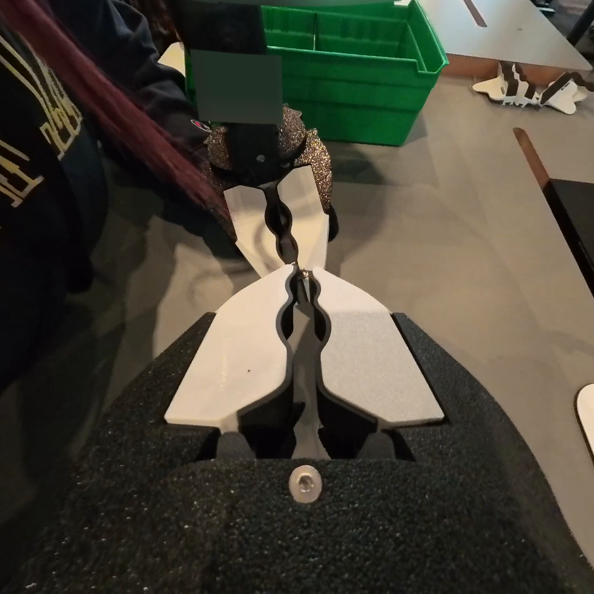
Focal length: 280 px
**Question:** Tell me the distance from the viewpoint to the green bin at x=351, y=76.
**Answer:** Depth: 306 mm.

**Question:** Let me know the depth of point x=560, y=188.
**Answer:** Somewhere near 358 mm.

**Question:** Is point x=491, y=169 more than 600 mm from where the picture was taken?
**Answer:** no

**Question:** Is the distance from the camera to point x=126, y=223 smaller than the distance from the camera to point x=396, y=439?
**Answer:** no

